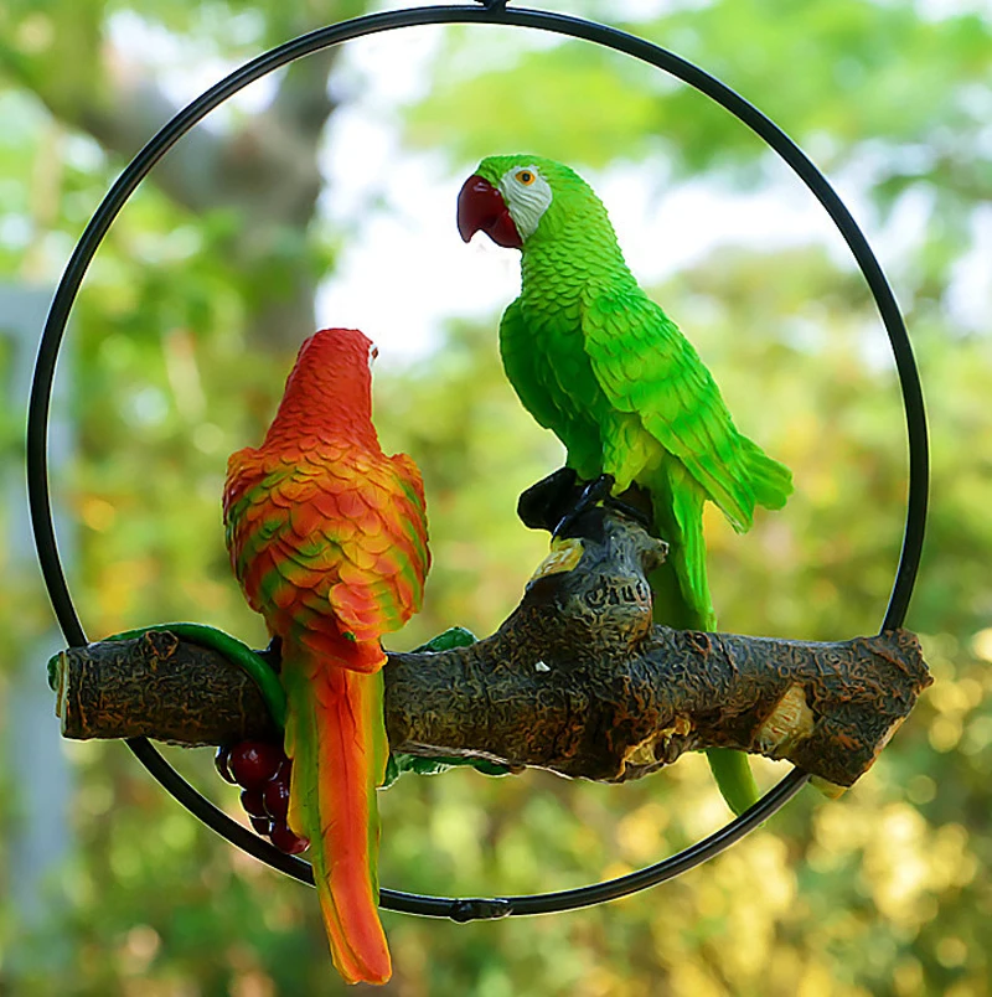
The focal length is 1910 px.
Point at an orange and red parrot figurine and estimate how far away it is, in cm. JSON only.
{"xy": [332, 611], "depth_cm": 46.0}
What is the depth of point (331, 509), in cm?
47.4
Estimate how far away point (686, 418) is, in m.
0.521
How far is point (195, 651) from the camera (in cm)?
48.0
